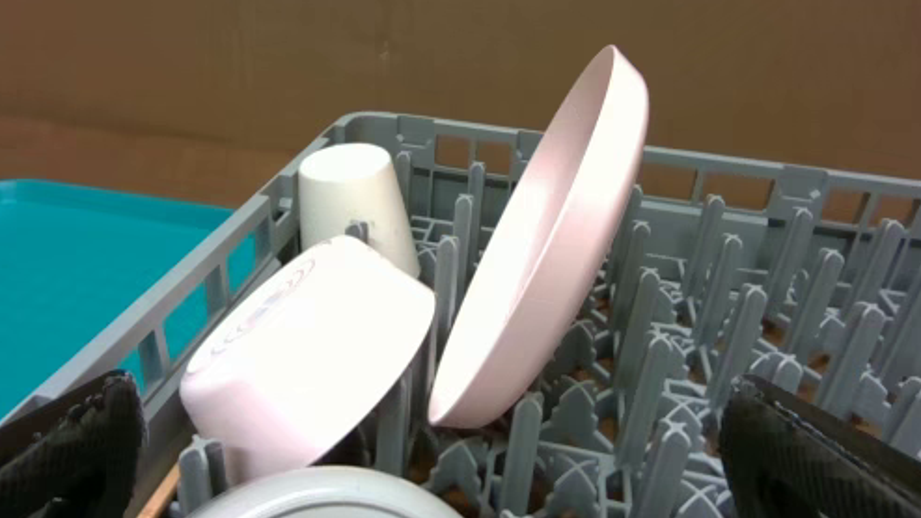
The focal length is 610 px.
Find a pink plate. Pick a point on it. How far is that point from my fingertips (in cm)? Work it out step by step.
Where the fingertips would meet: pixel (428, 406), depth ≈ 9.5 cm
Pink plate: pixel (556, 230), depth ≈ 18.6 cm
Ahead = object depth - fingertip depth = 18.6 - 9.5 = 9.1 cm
Right of the fingertips ≈ 3.9 cm
Down from the fingertips ≈ -2.1 cm
Total distance = √(ahead² + right² + down²) = √(9.1² + 3.9² + (-2.1)²) = 10.1 cm
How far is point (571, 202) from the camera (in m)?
0.188
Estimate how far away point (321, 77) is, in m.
0.608
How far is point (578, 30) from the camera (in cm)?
54.2
